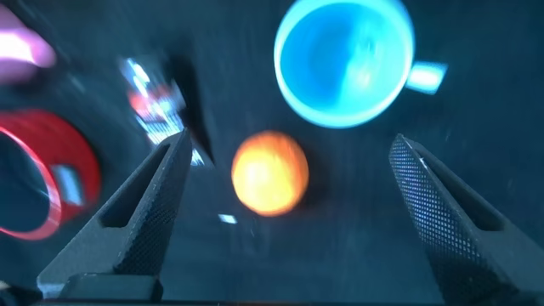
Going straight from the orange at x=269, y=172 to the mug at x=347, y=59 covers 122mm.
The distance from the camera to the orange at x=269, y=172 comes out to 232mm.
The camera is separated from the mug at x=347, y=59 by 246mm.
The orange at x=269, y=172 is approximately 68mm in width.
